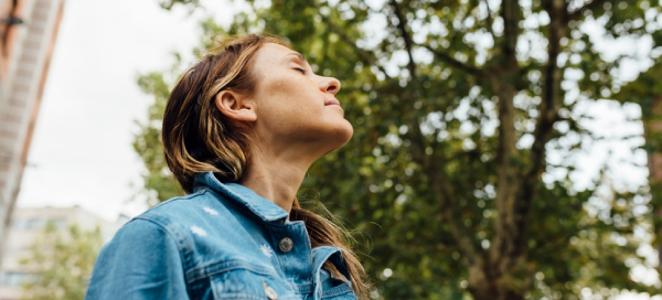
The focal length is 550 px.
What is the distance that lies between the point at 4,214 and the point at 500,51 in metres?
11.9

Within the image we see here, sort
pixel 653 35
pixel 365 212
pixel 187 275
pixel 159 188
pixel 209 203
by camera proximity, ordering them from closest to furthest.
pixel 187 275, pixel 209 203, pixel 653 35, pixel 365 212, pixel 159 188

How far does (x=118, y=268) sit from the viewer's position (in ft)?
3.74

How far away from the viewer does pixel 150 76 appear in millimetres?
17734

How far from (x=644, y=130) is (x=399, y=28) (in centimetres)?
367

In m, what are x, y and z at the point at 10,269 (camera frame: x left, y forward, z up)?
(37.11, 63.44, -13.86)

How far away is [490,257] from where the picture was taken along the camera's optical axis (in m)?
7.04

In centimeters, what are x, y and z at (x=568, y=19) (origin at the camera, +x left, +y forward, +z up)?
(-290, 668, 159)

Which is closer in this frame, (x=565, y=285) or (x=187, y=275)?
(x=187, y=275)

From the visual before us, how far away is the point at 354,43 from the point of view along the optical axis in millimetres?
7574

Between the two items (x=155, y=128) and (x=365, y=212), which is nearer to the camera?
(x=365, y=212)

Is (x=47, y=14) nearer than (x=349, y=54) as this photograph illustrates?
No

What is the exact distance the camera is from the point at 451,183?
847 cm

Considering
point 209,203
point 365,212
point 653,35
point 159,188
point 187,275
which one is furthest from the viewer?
point 159,188

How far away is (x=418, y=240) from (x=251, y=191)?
22.0 ft

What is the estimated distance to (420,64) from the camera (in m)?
8.81

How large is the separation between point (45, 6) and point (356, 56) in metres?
10.8

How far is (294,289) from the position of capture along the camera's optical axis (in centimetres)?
145

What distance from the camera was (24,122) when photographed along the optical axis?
44.7ft

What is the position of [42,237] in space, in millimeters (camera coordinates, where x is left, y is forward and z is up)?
(22200, 42156, -6749)

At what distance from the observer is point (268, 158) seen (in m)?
1.86

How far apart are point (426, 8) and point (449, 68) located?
1.28 metres

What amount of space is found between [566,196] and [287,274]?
6.49m
